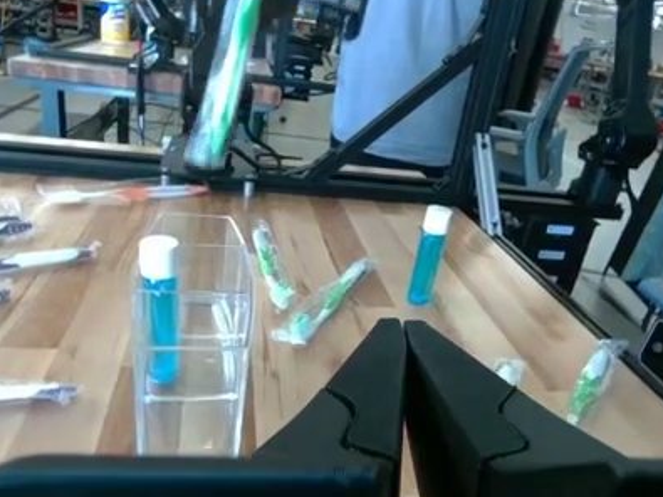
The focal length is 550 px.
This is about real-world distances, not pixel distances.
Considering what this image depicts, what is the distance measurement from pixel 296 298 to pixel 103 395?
0.691 ft

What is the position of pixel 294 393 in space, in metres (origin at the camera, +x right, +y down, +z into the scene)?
(-0.028, 0.109, 0.409)

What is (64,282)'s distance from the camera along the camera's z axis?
51.1 cm

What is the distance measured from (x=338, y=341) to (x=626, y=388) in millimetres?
262

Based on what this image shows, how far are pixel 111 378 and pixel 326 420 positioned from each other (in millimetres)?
377

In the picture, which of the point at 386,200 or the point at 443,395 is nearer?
the point at 443,395

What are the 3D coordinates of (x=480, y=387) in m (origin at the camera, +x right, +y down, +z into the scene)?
(0.021, 0.019, 0.075)

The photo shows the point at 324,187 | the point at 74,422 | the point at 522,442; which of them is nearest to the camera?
the point at 522,442

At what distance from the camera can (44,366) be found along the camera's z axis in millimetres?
399

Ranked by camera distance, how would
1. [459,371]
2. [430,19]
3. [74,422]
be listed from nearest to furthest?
[459,371] → [74,422] → [430,19]

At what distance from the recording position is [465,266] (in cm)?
67.7

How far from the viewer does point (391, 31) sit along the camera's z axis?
3.350ft

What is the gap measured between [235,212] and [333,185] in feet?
0.593

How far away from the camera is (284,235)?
0.682m

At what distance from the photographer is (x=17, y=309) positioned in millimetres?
461

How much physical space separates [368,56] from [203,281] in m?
0.672

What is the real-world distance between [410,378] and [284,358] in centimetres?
37.3

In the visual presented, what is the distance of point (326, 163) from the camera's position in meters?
0.858

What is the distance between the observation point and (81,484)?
1.40 inches

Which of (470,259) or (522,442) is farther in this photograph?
(470,259)

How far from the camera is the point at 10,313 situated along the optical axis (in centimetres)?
45.5

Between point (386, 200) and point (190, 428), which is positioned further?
point (386, 200)

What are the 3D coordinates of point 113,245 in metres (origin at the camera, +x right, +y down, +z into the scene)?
(-0.234, -0.003, 0.591)
